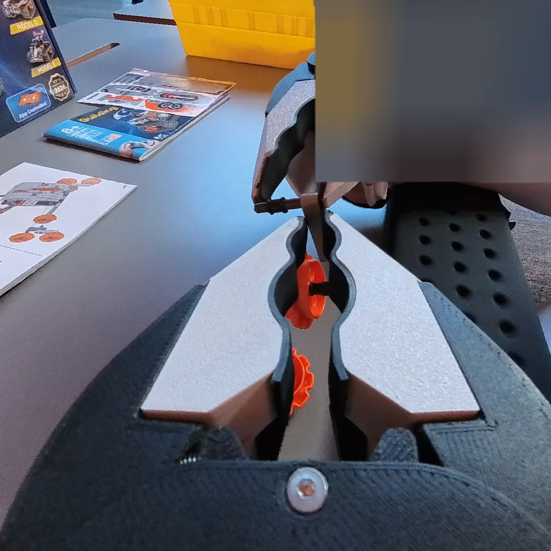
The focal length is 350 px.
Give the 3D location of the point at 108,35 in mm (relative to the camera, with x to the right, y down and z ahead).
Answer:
(-314, -467, 675)

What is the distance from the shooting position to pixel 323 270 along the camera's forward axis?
0.182 metres

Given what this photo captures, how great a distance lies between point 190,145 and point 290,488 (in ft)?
1.269

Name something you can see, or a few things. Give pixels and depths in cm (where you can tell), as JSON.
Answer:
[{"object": "axle", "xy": [275, 206], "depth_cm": 15.2}, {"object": "orange gear", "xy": [304, 297]}, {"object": "beam", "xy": [317, 238]}]

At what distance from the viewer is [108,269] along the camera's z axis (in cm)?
26.8

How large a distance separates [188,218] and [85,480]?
0.258 meters

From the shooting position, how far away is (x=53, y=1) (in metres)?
3.890

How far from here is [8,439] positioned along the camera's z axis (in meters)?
0.195

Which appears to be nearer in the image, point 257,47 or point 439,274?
point 439,274

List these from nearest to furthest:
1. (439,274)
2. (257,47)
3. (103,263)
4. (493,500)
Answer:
(493,500)
(439,274)
(103,263)
(257,47)

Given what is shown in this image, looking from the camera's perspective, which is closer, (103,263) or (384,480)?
(384,480)

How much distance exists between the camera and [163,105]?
0.449 m

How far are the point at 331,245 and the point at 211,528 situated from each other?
0.282 feet

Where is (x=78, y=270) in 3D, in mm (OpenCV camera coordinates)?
(-138, -6, 268)

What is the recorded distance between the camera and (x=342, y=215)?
0.300m

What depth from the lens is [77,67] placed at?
1.812 feet

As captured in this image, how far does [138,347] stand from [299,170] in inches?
5.83

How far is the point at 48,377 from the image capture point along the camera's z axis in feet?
0.706
